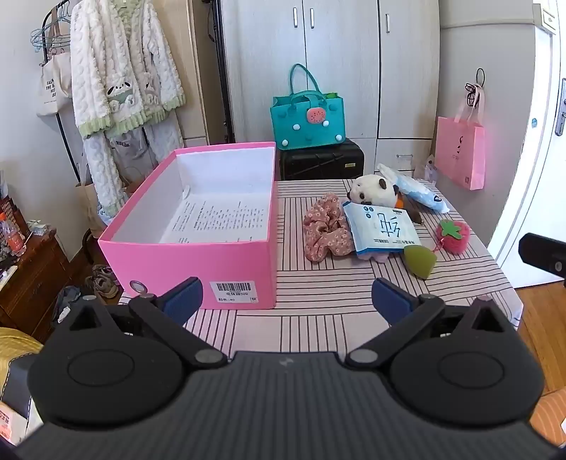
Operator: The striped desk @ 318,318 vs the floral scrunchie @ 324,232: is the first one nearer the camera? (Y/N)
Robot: Y
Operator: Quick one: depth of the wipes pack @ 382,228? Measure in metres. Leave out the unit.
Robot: 0.358
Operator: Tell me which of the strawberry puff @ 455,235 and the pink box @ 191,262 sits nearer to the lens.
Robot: pink box
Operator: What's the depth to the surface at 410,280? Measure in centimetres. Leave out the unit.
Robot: 33.1
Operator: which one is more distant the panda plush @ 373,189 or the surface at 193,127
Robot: surface at 193,127
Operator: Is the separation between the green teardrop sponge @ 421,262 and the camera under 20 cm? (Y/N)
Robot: N
